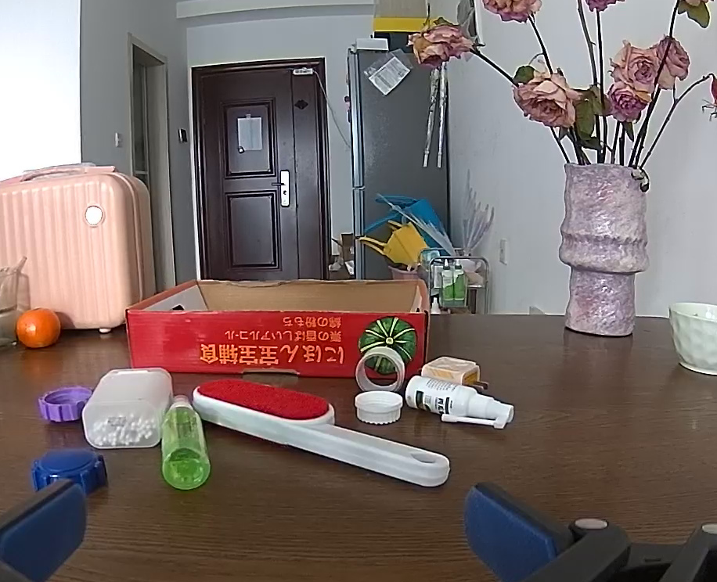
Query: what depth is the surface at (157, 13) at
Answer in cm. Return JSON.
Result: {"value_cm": 404.7}
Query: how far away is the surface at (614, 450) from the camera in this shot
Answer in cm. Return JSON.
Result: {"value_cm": 42.3}
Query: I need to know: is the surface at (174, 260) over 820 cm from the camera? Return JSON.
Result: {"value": false}
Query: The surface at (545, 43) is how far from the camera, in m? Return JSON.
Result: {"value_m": 1.540}
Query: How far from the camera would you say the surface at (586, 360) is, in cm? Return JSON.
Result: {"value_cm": 67.4}
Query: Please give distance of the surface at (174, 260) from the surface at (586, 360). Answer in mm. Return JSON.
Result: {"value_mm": 4036}
